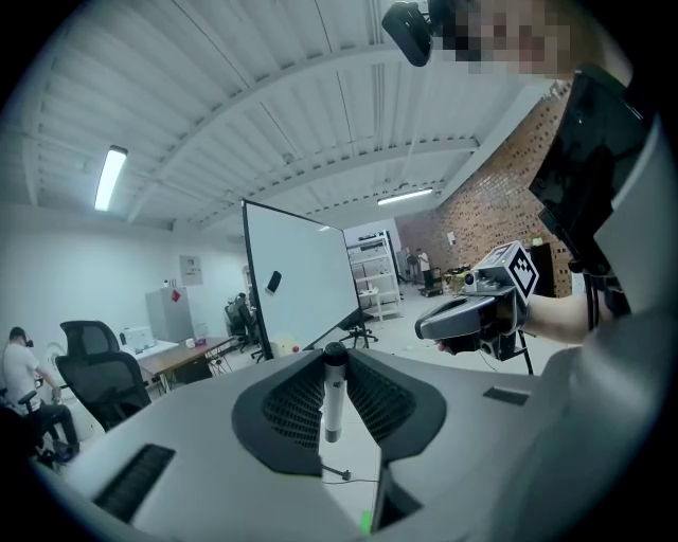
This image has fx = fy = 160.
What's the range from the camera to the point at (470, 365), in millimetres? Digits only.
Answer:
1223
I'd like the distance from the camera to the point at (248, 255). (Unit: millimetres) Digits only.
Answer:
724
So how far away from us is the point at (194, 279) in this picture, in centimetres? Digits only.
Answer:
258.9
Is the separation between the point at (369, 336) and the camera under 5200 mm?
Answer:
Yep
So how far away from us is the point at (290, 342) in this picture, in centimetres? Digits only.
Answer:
71.0
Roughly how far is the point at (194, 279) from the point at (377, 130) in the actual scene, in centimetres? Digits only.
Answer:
406.8
